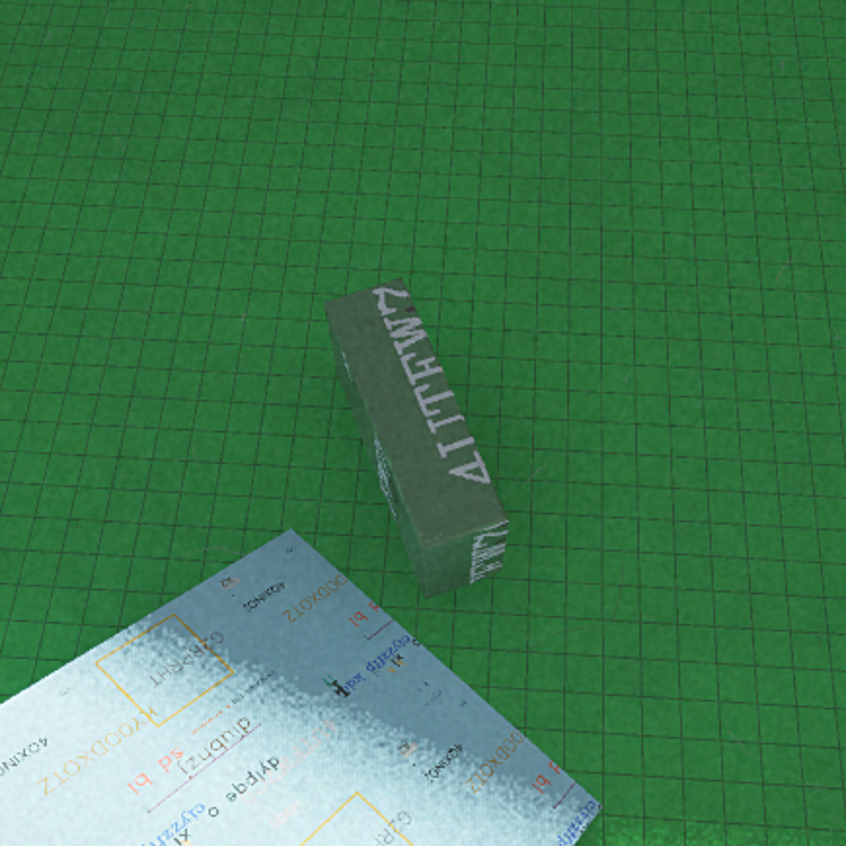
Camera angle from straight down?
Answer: 27 degrees
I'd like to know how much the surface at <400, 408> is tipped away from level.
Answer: 0 degrees
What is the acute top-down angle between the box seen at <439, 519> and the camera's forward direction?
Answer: 18 degrees
